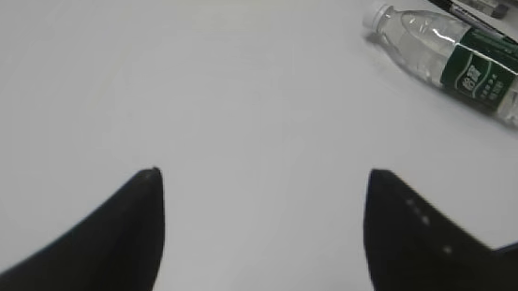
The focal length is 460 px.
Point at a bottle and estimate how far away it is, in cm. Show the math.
Pixel: (481, 66)
Edges: (439, 87), (471, 26)
Size in pixels = sqrt((471 - 439)^2 + (87 - 26)^2) = 69 px
Actual size ≈ 6.2 cm
Distance = focal length * actual size / size in pixels = 460 * 6.2 / 69 = 41.3 cm
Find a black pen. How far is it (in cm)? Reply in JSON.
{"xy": [440, 1], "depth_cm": 52.1}
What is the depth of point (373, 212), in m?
0.11
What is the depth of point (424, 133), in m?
0.41
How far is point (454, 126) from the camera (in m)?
0.42
